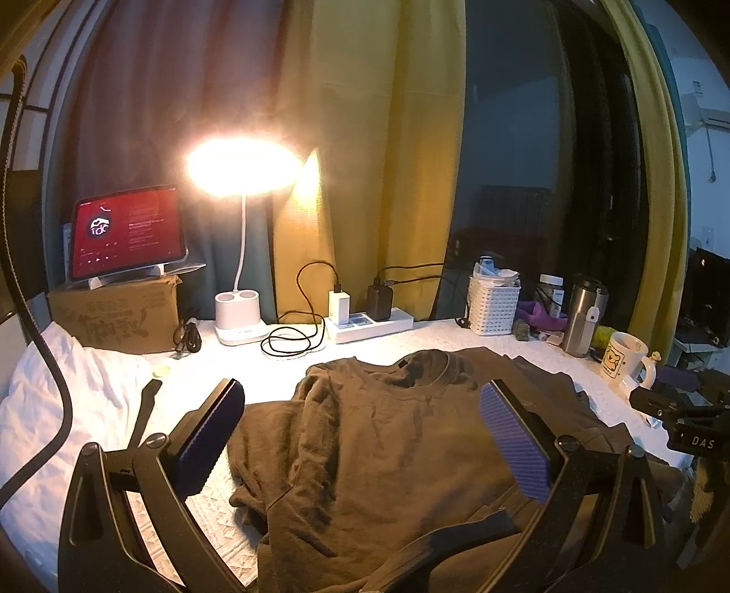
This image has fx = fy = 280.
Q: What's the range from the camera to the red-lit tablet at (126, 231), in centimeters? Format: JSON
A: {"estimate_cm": 36.4}
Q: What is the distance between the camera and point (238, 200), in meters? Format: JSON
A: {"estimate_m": 0.449}
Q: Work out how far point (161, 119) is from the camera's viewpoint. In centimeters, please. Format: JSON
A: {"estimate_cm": 34.8}
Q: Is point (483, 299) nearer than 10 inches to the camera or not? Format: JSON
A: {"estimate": false}
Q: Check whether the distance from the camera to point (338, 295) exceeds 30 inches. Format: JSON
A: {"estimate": false}
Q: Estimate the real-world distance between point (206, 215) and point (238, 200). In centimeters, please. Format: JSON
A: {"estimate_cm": 7.5}
